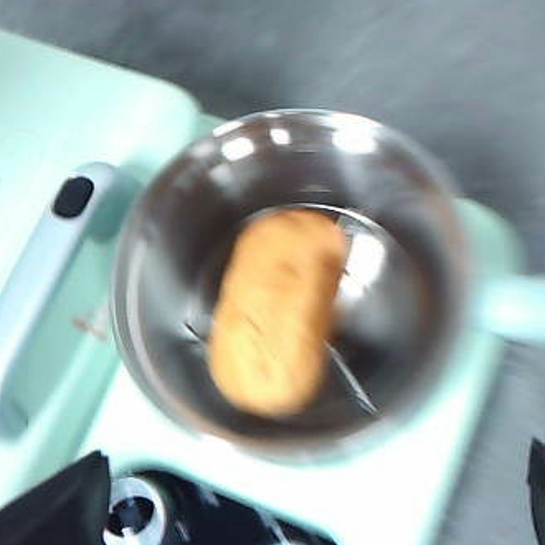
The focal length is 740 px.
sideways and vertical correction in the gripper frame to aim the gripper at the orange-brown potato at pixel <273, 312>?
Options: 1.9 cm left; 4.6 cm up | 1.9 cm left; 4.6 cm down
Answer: 1.9 cm left; 4.6 cm down
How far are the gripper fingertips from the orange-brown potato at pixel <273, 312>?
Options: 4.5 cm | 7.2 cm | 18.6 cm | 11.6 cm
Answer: 18.6 cm
